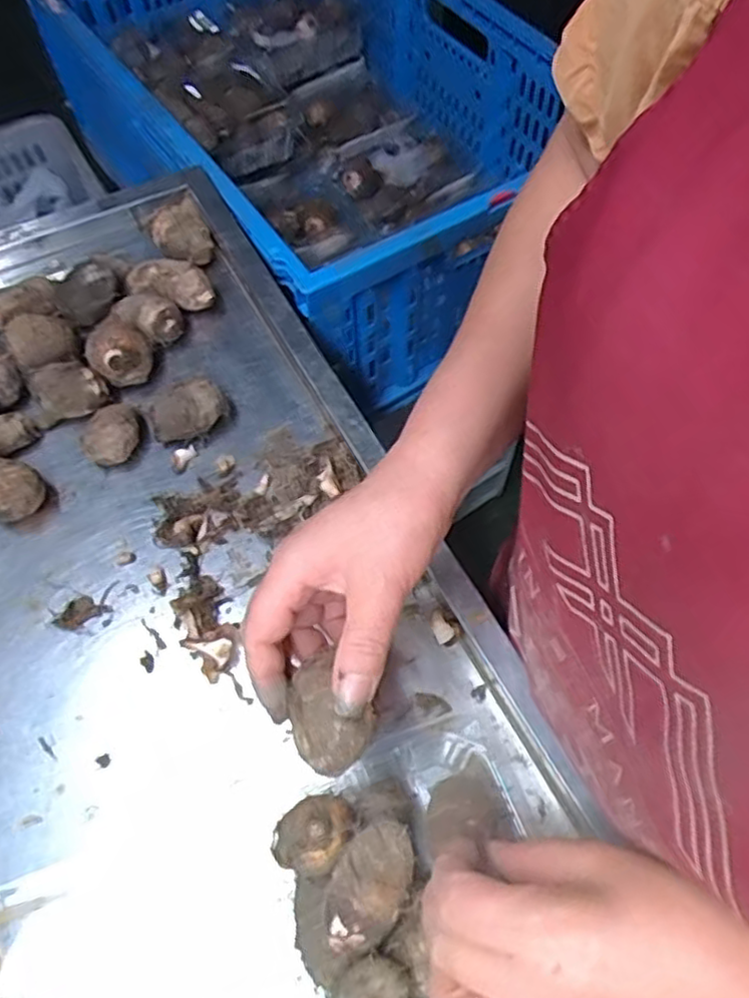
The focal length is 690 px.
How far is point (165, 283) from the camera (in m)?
0.496
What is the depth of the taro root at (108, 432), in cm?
45.6
